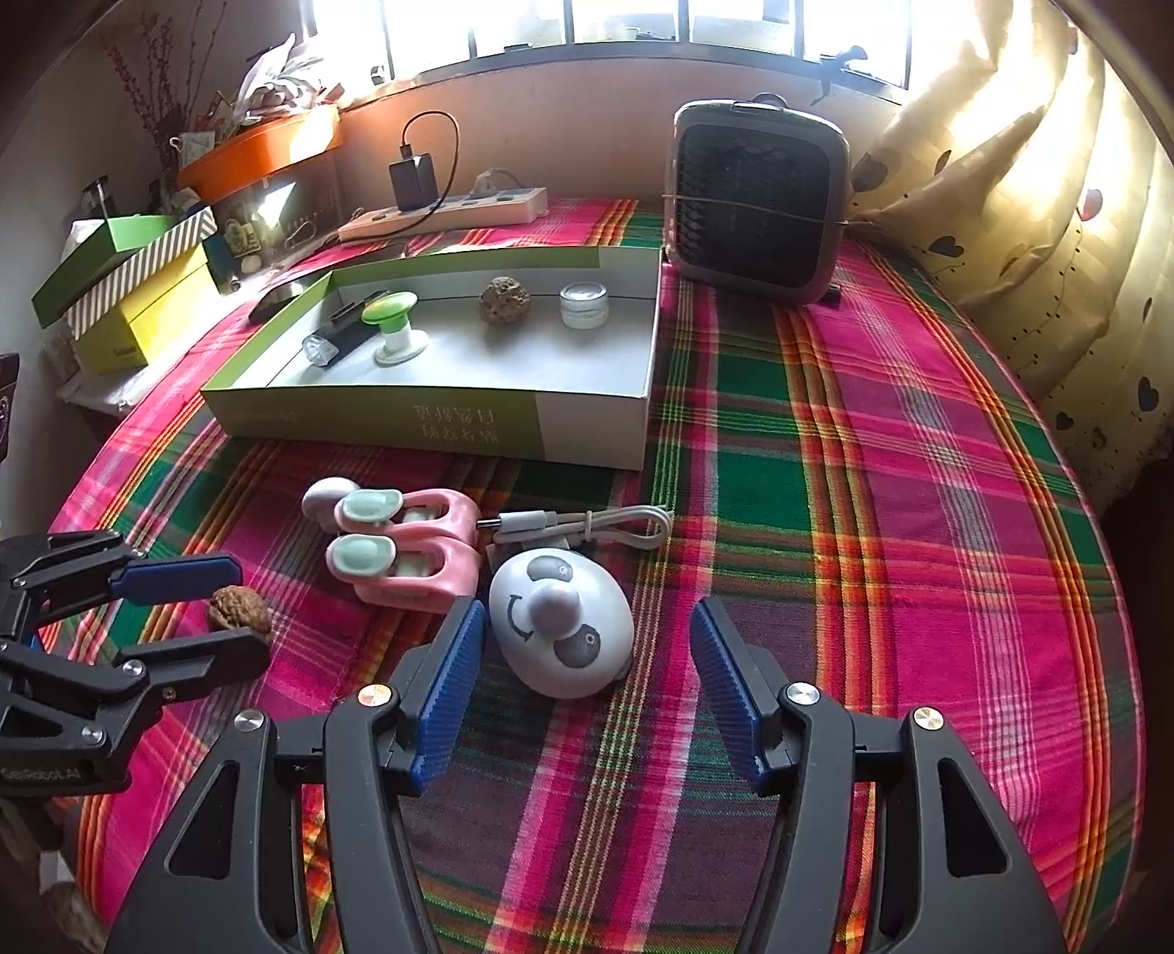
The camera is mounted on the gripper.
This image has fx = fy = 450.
Not the length, the width: how wide is the white egg-shaped panda toy at (560, 617)? In centimeters, please. -> 3.7
Could you figure out which of the walnut at (503, 303) and the white egg-shaped panda toy at (560, 617) is farther away? -> walnut
